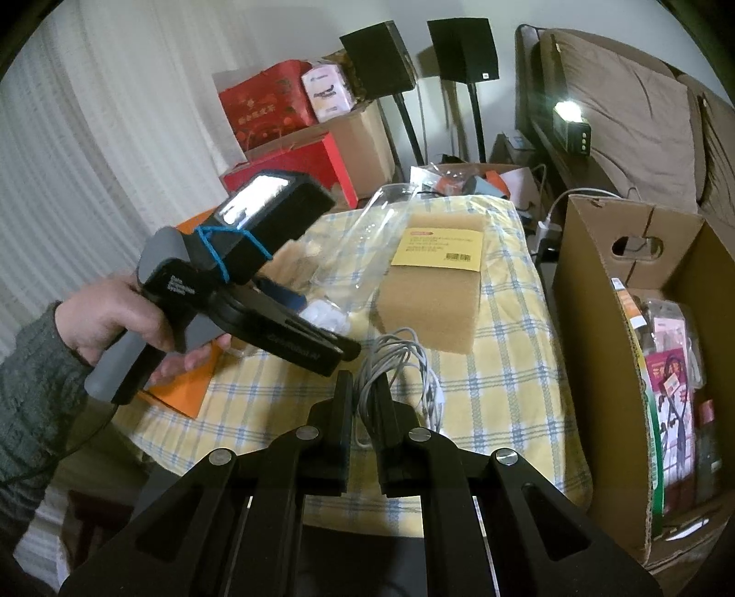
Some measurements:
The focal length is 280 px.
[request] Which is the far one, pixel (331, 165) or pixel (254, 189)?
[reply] Pixel (331, 165).
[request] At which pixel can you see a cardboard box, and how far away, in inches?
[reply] (593, 294), 7.3 in
